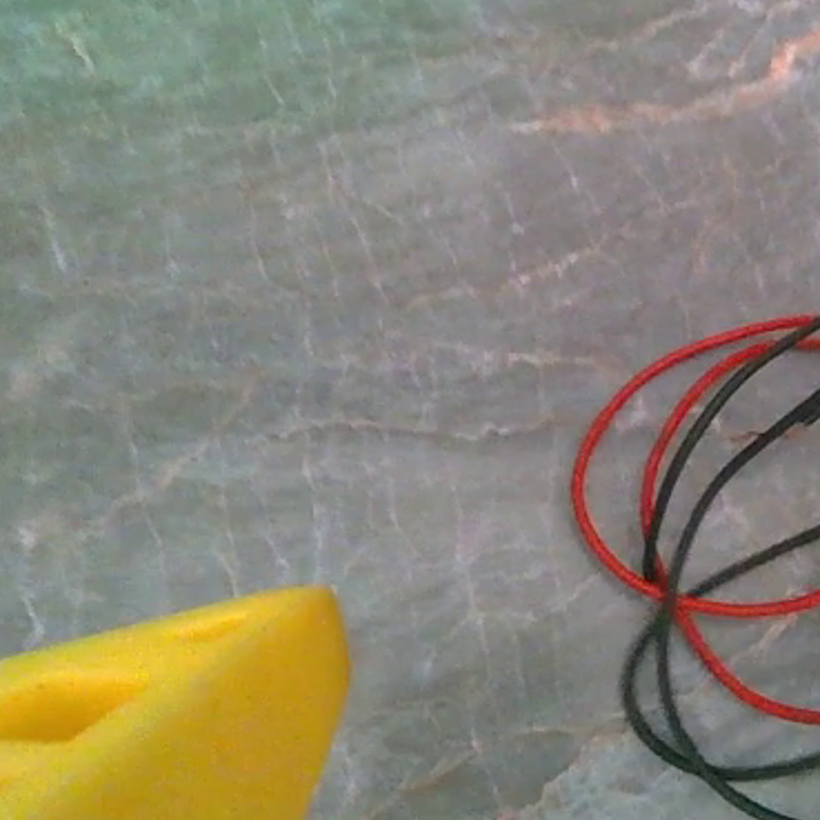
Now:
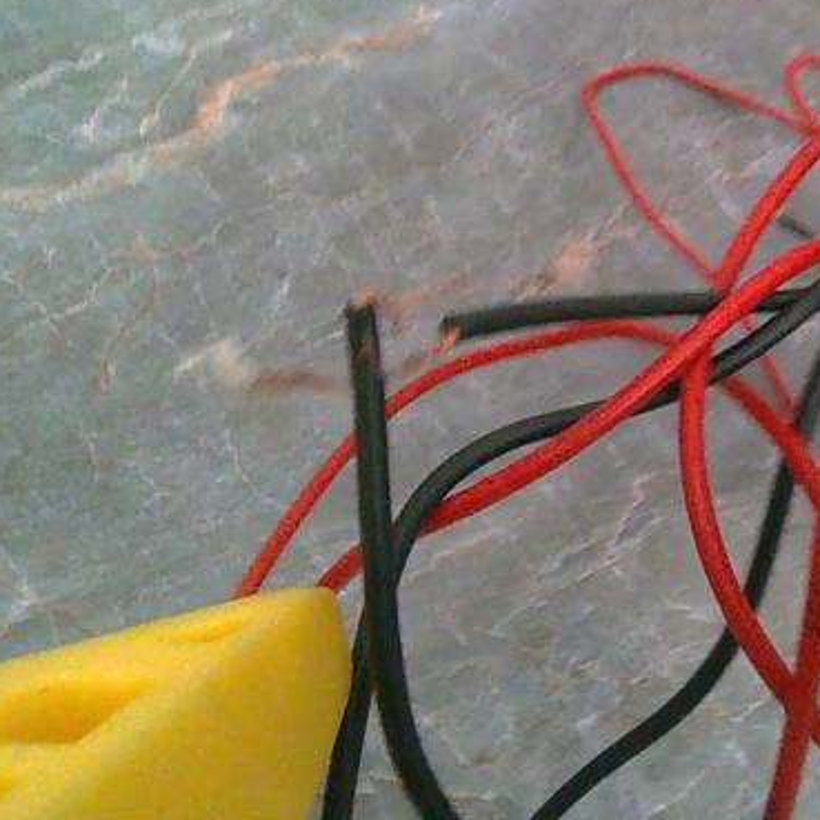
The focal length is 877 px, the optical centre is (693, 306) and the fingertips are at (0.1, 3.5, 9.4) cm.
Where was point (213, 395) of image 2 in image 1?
[768, 295]
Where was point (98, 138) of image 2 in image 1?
[701, 75]
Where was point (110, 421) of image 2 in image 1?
[699, 297]
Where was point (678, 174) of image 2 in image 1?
out of view
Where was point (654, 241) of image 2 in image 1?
out of view
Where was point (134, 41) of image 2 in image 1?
out of view
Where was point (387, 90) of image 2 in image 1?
out of view
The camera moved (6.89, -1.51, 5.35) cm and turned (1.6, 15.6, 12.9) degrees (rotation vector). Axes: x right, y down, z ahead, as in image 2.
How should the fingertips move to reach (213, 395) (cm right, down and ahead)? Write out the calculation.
Same point in image 1: (768, 295)
Lens distortion: small
With the camera's turn undone = (768, 295) rotated by (-1.6, -15.6, -12.9) degrees = (527, 330)
Parallax in x = 527 − 213 = 314 px
Pixels from centre = 527 − 693 = -166 px
Depth = (focal length × move right − pixels from centre × move ahead) / parallax = (877 × 6.89 − (-166) × 5.35) / 314 = (6042.53 − (-888.1)) / 314 = 6930.63 / 314 = 22.1 cm
Right of the camera = (x − centre x) × depth / focal length = (213 − 693) × 22.1 / 877 = -12.1 cm
Down from the camera = (y − centre y) × depth / focal length = (395 − 306) × 22.1 / 877 = 2.2 cm
From the fingertips = (right, down, depth) − fingertips = (-12.1, 2.2, 22.1) − (0.1, 3.5, 9.4) = (-12.2, -1.3, 12.7) cm
Would closing now pinch that exact spot? no
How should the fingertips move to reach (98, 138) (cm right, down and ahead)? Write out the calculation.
Same point in image 1: (701, 75)
Lens distortion: small
With the camera's turn undone = (701, 75) rotated by (-1.6, -15.6, -12.9) degrees = (408, 123)
Parallax in x = 408 − 98 = 310 px
Pixels from centre = 408 − 693 = -285 px
Depth = (focal length × move right − pixels from centre × move ahead) / parallax = (877 × 6.89 − (-285) × 5.35) / 310 = (6042.53 − (-1524.75)) / 310 = 7567.28 / 310 = 24.4 cm
Right of the camera ≈ -16.8 cm
Down from the camera ≈ -4.7 cm
From the fingertips = (right, down, depth) − fingertips = (-16.8, -4.7, 24.4) − (0.1, 3.5, 9.4) = (-16.9, -8.2, 15.0) cm
Would closing now pinch that exact spot? no
